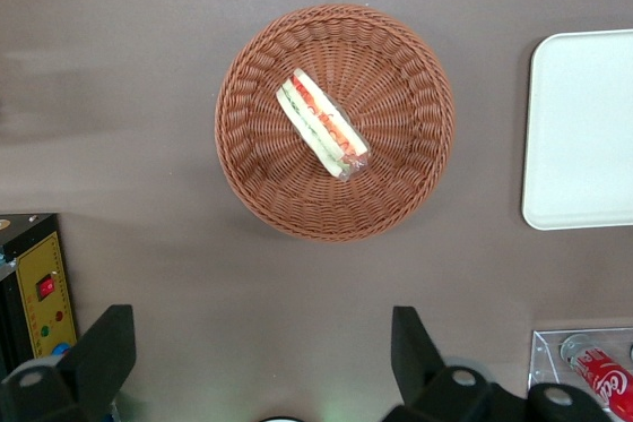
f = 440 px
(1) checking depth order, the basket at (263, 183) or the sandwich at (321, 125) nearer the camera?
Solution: Going with the sandwich.
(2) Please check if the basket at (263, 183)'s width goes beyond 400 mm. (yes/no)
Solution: no
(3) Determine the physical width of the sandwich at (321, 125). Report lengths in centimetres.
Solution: 5.1 cm or so.
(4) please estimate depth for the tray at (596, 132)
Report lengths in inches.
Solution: Its depth is about 23.2 in.
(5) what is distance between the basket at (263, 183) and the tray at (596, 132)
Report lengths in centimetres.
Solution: I'd say 45.4 cm.
